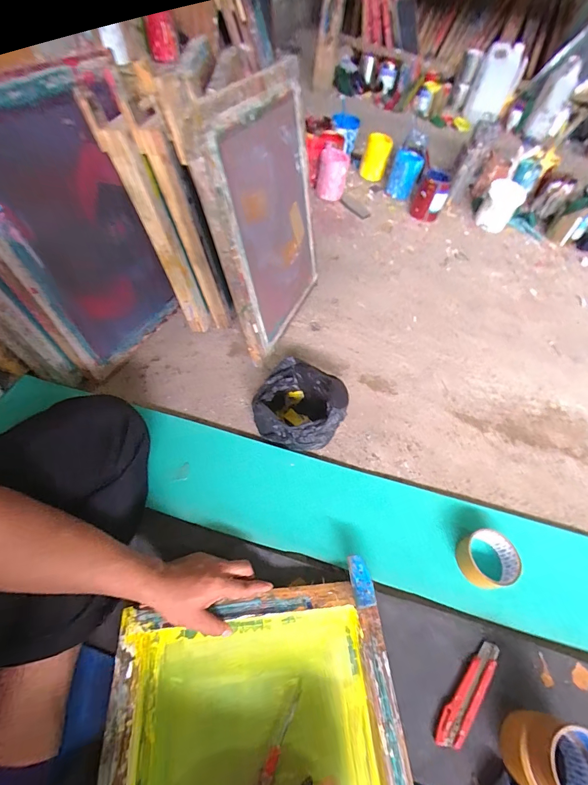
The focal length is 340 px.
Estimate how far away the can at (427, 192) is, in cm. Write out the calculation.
Opposite edges: (443, 171), (418, 220)
Real size across the line of sight: about 20.3 cm
Size in the image = sqrt((443 - 418)^2 + (220 - 171)^2) = 55 px
Distance from the camera = focal length * real size / size in the image = 340 * 20.3 / 55 = 125.5 cm
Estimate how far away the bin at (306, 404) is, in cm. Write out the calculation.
Opposite edges: (259, 387), (339, 427)
Real size across the line of sight: about 17.6 cm
Size in the image = sqrt((339 - 259)^2 + (427 - 387)^2) = 89 px
Distance from the camera = focal length * real size / size in the image = 340 * 17.6 / 89 = 67.2 cm
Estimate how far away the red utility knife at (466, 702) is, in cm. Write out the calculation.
Opposite edges: (492, 643), (442, 747)
Real size across the line of sight: about 16.2 cm
Size in the image = sqrt((492 - 442)^2 + (747 - 643)^2) = 115 px
Distance from the camera = focal length * real size / size in the image = 340 * 16.2 / 115 = 47.9 cm
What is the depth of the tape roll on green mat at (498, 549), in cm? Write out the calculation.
Opposite edges: (455, 558), (520, 559)
Real size across the line of sight: about 11.0 cm
Size in the image = sqrt((520 - 455)^2 + (559 - 558)^2) = 65 px
Distance from the camera = focal length * real size / size in the image = 340 * 11.0 / 65 = 57.5 cm
